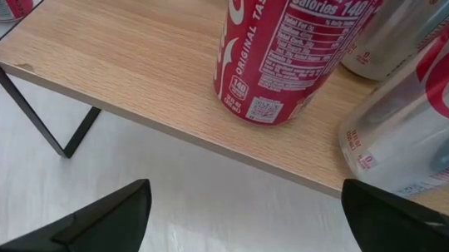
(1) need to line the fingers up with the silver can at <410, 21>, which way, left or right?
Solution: right
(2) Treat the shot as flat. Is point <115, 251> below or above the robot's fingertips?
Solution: below
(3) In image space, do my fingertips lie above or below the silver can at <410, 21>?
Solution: below
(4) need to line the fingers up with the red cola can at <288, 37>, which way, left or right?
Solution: right
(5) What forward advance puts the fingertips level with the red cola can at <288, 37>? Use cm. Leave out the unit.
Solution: 2.9
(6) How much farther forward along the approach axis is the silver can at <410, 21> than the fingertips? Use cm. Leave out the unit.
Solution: 8.7
